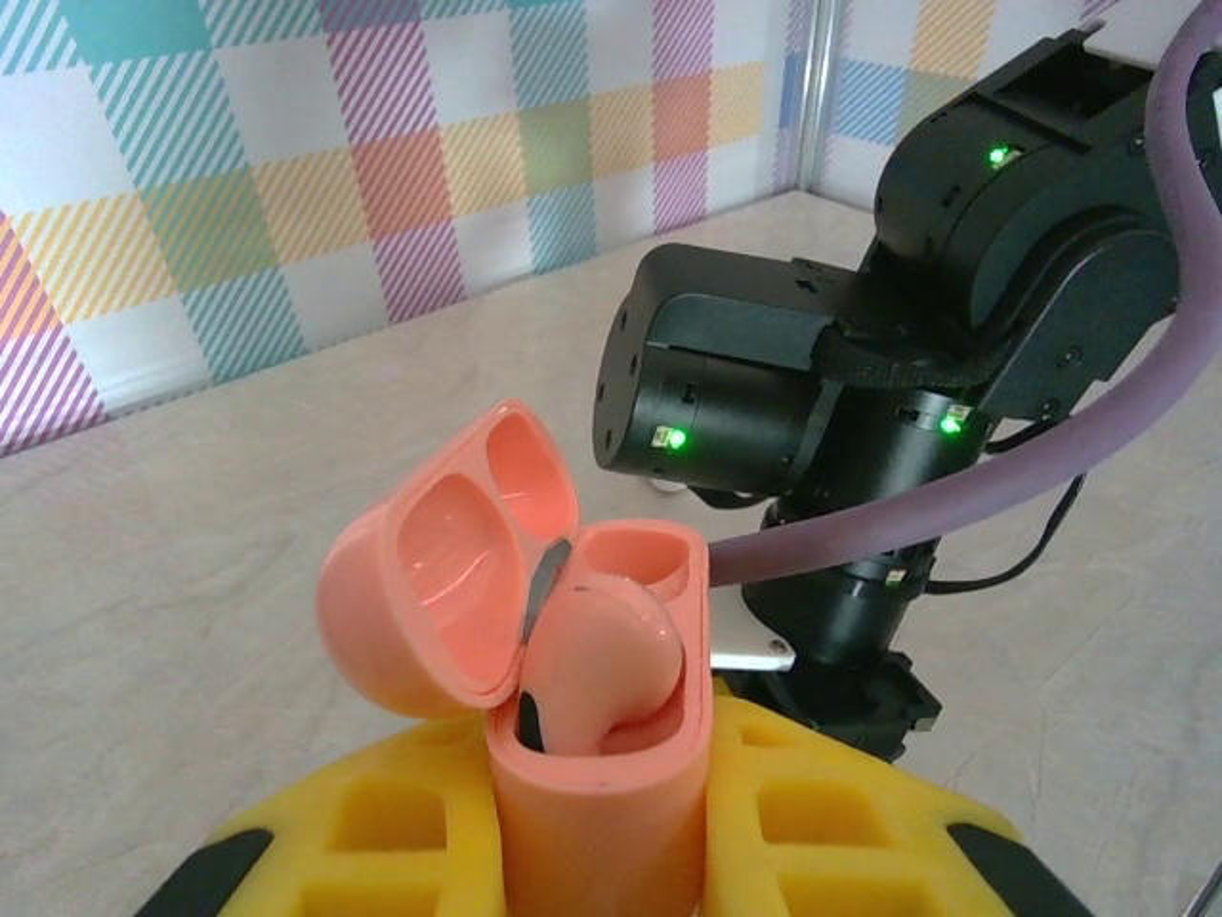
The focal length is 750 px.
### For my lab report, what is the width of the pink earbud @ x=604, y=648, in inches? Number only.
0.6

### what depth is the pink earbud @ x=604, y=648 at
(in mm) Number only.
67

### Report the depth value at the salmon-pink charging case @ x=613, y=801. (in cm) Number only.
6.0

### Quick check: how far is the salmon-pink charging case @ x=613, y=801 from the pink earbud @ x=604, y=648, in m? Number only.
0.013

